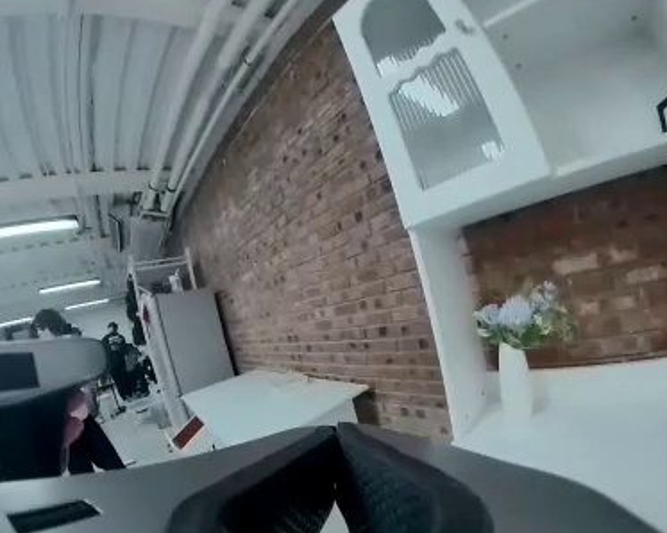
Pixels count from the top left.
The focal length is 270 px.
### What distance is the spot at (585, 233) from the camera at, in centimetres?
It's roughly 53.1 cm from the lens.

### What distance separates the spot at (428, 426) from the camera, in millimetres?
It's 921 mm away.

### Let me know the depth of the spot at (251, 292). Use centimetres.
Its depth is about 184.1 cm.

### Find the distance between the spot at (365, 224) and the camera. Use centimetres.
Depth: 105.4 cm.

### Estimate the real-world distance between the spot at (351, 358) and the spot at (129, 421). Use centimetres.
Straight line: 388.8 cm.

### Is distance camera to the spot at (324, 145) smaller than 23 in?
No.

